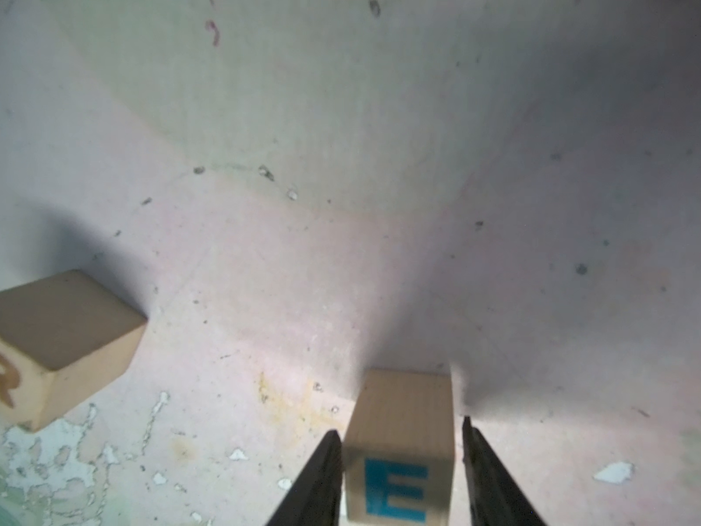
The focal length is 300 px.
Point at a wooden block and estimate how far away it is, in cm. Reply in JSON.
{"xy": [398, 448], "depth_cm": 7.4}
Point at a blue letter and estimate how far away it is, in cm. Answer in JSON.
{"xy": [380, 488], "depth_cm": 7.7}
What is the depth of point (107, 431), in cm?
12.9
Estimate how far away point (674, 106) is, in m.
0.067
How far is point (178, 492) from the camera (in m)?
0.135
